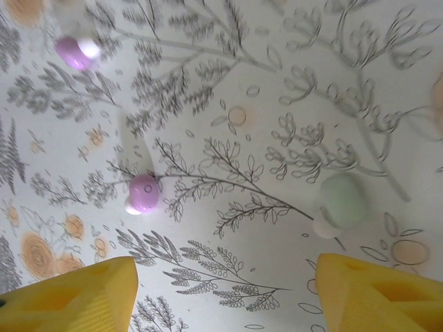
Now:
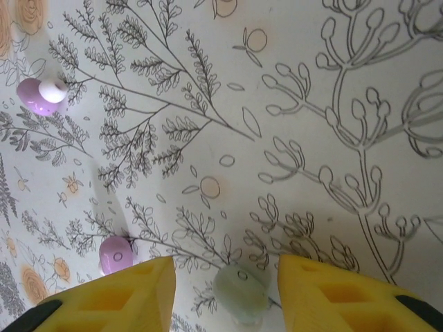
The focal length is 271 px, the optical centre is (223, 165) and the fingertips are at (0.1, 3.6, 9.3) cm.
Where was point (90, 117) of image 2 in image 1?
[122, 70]
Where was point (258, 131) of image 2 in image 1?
[279, 64]
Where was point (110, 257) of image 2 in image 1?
[140, 190]
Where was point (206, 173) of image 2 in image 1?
[234, 105]
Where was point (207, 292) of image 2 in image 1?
[230, 213]
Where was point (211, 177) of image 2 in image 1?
[238, 107]
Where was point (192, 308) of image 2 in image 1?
[214, 231]
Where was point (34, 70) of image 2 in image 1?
[65, 33]
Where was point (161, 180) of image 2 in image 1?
[191, 117]
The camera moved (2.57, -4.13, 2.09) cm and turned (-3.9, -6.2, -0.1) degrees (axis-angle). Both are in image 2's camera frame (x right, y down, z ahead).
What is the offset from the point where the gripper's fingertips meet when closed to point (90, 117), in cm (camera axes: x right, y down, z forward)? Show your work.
Match in image 1: (122, 70)
Lens distortion: small
Corrected for the turn = (122, 70) rotated by (3.9, 6.2, 0.1) degrees = (152, 52)
Parallax in y = 52 − 117 = -65 px
Pixels from centre = 52 − 165 = -113 px
Depth = (focal length × move down − pixels from centre × move ahead) / parallax = (271 × (-4.13) − (-113) × 2.09) / (-65) = (-1119.23 − (-236.17)) / (-65) = -883.06 / (-65) = 13.6 cm
Right of the camera = (x − centre x) × depth / focal length = (90 − 223) × 13.6 / 271 = -6.7 cm
Down from the camera = (y − centre y) × depth / focal length = (117 − 165) × 13.6 / 271 = -2.4 cm
From the fingertips = (right, down, depth) − fingertips = (-6.7, -2.4, 13.6) − (0.1, 3.6, 9.3) = (-6.8, -6.0, 4.3) cm
Would closing now pinch that exact spot? no
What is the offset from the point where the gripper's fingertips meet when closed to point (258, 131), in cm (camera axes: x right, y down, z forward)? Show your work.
Match in image 1: (279, 64)
Lens distortion: small
Corrected for the turn = (279, 64) rotated by (3.9, 6.2, 0.1) degrees = (313, 39)
Parallax in y = 39 − 131 = -92 px
Pixels from centre = 39 − 165 = -126 px
Depth = (focal length × move down − pixels from centre × move ahead) / parallax = (271 × (-4.13) − (-126) × 2.09) / (-92) = (-1119.23 − (-263.34)) / (-92) = -855.89 / (-92) = 9.3 cm
Right of the camera = (x − centre x) × depth / focal length = (258 − 223) × 9.3 / 271 = 1.2 cm
Down from the camera = (y − centre y) × depth / focal length = (131 − 165) × 9.3 / 271 = -1.2 cm
From the fingertips = (right, down, depth) − fingertips = (1.2, -1.2, 9.3) − (0.1, 3.6, 9.3) = (1.1, -4.8, 0.0) cm
Would closing now pinch that exact spot? no
